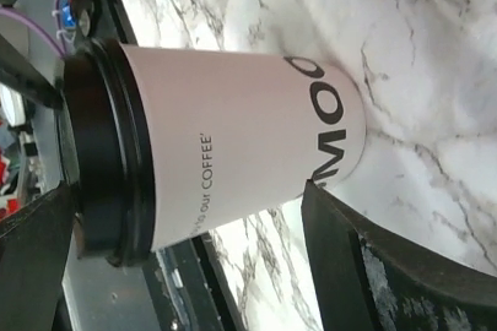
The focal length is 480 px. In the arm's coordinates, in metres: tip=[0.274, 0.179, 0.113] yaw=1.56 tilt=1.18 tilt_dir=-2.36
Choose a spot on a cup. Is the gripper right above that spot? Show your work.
Cup: at (184, 141)
Going straight down, the gripper lands at: (406, 161)
Offset right in the image: about -0.015 m
Offset up in the image: about 0.016 m
Image right, in the arm's axes = (cos(yaw), sin(yaw)) = (cos(1.56), sin(1.56)) = (0.011, 1.000)
Image up, in the arm's axes = (-sin(yaw), cos(yaw)) = (-1.000, 0.011)
Move = offset right * image right + offset up * image up = -0.015 * (0.011, 1.000) + 0.016 * (-1.000, 0.011) = (-0.016, -0.015) m
Target = tip + move = (0.274, 0.179) + (-0.016, -0.015) = (0.258, 0.164) m
Length of the move = sqrt((-0.016)^2 + (-0.015)^2) = 0.022 m
Lined up (within 0.02 m)? 0.022 >= 0.02, so no
